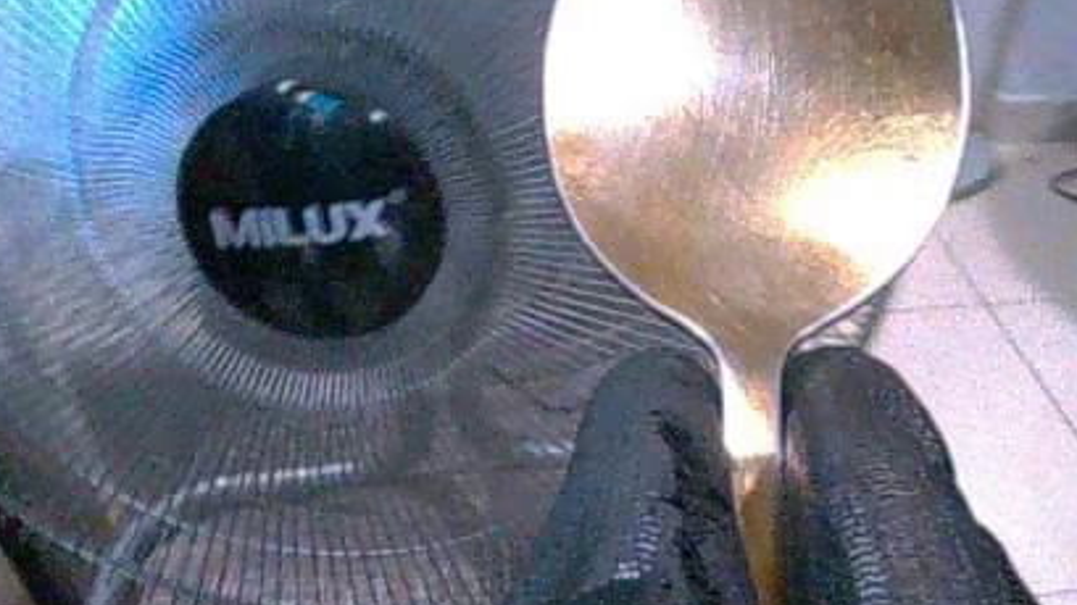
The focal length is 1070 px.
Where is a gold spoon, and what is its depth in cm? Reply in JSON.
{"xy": [754, 67], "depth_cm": 11.5}
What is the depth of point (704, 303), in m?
0.111
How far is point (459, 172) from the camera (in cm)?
34.2
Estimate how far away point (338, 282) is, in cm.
35.1
